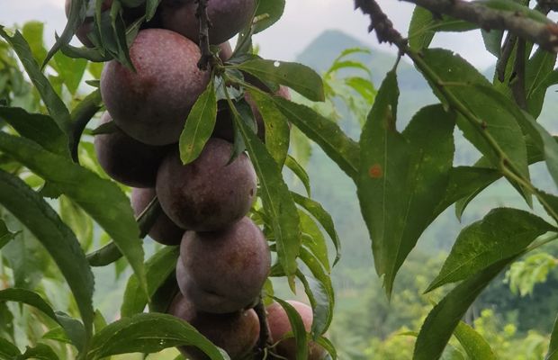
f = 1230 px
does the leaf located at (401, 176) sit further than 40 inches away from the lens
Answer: no
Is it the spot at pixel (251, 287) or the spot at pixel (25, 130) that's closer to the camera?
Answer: the spot at pixel (25, 130)
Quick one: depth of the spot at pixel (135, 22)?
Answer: around 22.7 inches
